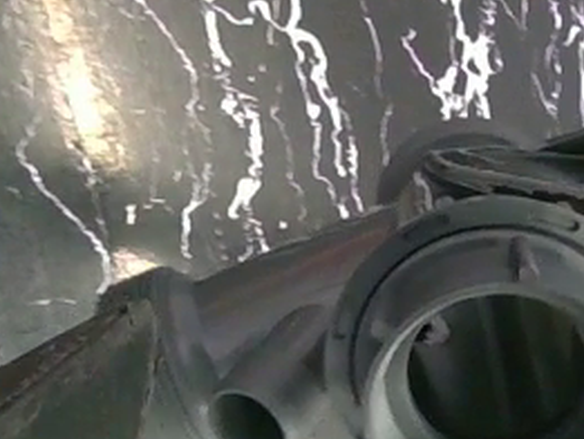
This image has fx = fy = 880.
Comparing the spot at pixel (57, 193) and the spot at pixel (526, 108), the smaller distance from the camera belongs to the spot at pixel (57, 193).
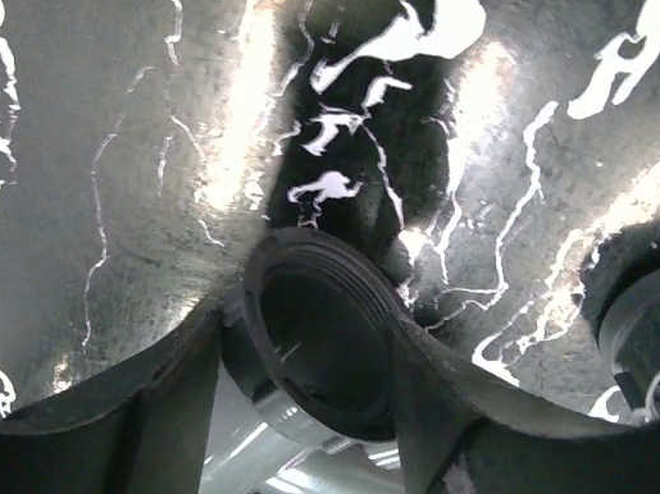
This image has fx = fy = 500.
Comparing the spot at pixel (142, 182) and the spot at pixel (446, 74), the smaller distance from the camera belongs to the spot at pixel (446, 74).
